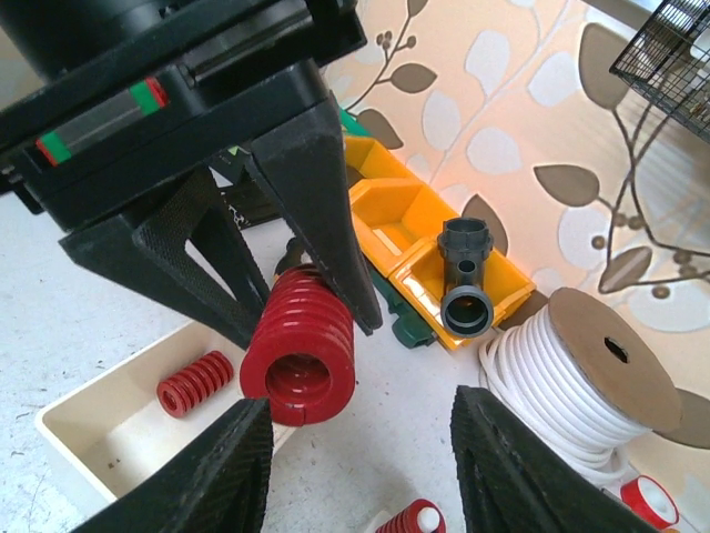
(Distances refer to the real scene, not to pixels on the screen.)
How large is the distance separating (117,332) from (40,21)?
12.34 inches

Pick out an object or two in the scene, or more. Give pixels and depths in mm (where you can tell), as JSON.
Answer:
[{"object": "small red spring", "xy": [194, 383], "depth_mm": 324}, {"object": "beige tray", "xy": [100, 445], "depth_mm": 286}, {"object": "black pipe fitting", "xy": [466, 291], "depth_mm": 463}, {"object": "white cord spool", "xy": [576, 372]}]

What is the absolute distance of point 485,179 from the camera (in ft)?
2.028

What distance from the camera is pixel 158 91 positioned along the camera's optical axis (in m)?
0.089

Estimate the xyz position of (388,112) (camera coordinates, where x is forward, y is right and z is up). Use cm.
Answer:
(70.1, 6.0, 24.7)

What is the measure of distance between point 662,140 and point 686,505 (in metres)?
0.439

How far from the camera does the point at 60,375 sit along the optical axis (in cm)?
30.8

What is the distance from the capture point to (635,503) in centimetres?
46.3

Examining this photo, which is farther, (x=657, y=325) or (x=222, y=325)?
(x=657, y=325)

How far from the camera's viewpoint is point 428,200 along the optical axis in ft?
2.181

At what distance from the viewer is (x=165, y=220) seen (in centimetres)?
11.5

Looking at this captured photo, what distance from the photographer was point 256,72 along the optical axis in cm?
9.9

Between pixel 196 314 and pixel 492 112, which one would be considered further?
pixel 492 112

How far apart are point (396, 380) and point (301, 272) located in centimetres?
34.5

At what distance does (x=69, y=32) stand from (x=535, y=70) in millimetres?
584

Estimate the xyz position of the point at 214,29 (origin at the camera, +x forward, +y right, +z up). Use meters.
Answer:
(0.087, -0.028, 0.048)

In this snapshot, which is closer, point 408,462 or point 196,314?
point 196,314

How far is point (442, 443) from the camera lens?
1.382ft
